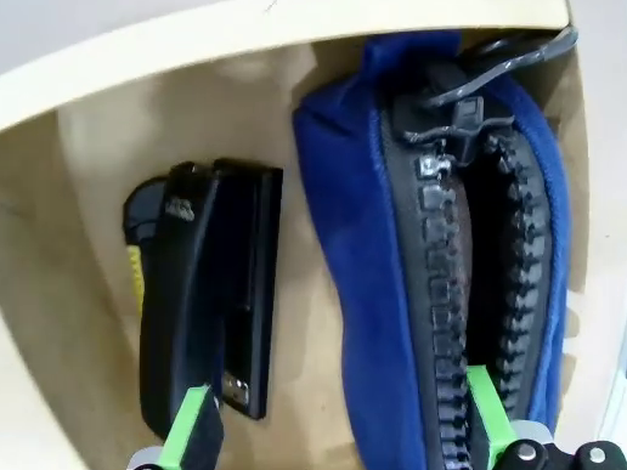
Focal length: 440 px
In this picture, how far from the camera is the spot at pixel (209, 108)?
A. 4.0 inches B. 12.2 inches C. 7.0 inches

C

In this picture, how far from the camera is the spot at pixel (96, 292)?
A. 11.3 inches B. 7.0 inches

B

In this picture, how far from the camera is the spot at pixel (348, 20)?
A. 3.7 inches B. 6.2 inches

A

In this picture, how far from the camera is the spot at pixel (18, 454)?
A. 3.2 inches B. 4.9 inches C. 2.1 inches

B

In this picture, how far from the camera is the spot at pixel (597, 173)?
A. 13.2 inches B. 8.6 inches C. 5.6 inches D. 3.6 inches

B

In this picture, how far from the camera is the spot at pixel (216, 328)?
A. 9.9 inches B. 5.9 inches

B

